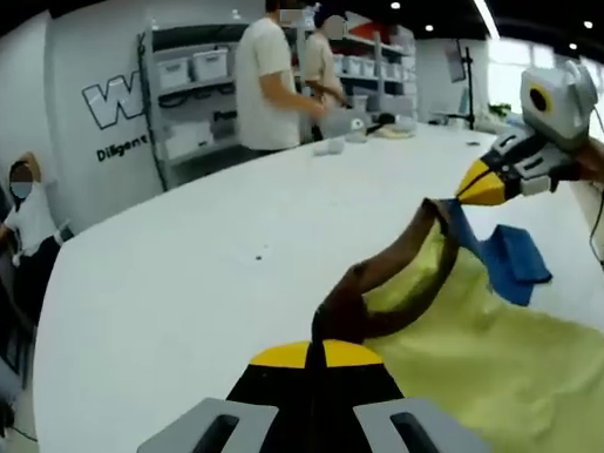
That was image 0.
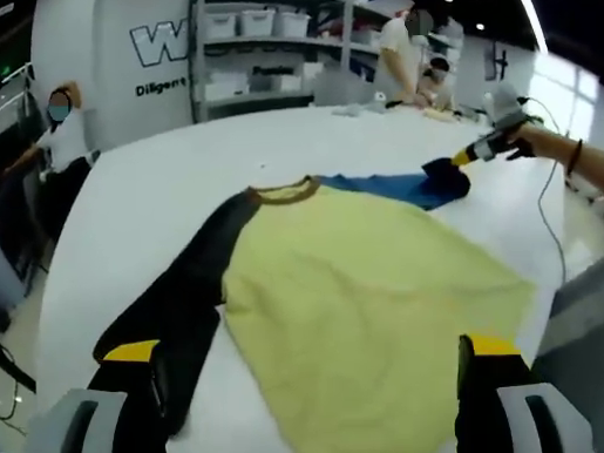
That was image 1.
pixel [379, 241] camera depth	329 mm
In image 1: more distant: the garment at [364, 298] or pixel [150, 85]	pixel [150, 85]
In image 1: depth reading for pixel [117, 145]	1903 mm
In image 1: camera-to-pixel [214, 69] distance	2137 mm
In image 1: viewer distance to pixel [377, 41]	2334 mm
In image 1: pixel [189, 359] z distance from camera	187 mm
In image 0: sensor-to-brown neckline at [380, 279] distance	137 mm
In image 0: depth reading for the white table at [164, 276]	375 mm
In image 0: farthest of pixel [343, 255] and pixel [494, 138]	pixel [494, 138]
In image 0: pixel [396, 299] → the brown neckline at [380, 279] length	17 mm
